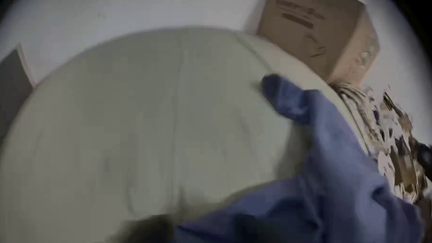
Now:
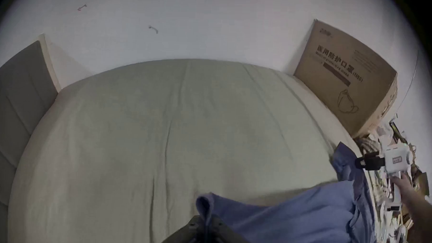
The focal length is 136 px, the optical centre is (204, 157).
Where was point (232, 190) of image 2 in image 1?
[88, 110]
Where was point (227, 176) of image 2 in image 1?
[91, 101]
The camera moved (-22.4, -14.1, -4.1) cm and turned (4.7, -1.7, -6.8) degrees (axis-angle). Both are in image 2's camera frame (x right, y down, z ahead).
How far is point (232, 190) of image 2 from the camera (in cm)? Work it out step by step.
Match in image 1: (88, 110)
Lens distortion: too large to triangulate
Depth by eye ≈ 21.6 cm
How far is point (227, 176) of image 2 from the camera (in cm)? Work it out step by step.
Match in image 1: (91, 101)
Lens distortion: too large to triangulate
Depth by eye ≈ 23.0 cm
